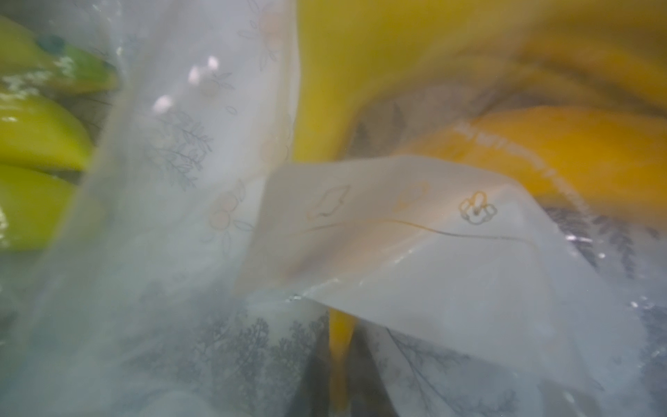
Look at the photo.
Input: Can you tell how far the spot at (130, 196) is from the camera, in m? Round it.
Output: 0.10 m
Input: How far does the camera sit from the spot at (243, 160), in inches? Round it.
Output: 4 in
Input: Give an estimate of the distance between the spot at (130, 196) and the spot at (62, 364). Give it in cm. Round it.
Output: 7 cm
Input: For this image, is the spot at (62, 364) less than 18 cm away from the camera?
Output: Yes
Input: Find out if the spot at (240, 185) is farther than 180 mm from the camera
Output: No
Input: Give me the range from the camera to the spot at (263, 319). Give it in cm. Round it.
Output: 10 cm
